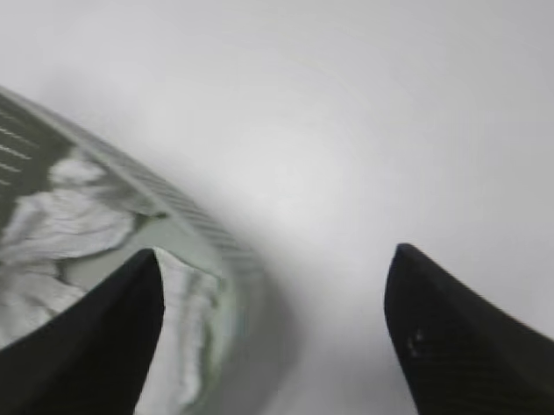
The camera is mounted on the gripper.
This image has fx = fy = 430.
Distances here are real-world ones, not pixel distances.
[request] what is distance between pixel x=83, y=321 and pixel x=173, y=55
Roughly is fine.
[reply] approximately 25 cm
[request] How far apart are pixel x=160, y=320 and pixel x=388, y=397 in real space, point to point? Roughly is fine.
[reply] approximately 17 cm
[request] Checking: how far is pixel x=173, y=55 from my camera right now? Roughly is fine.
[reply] approximately 30 cm
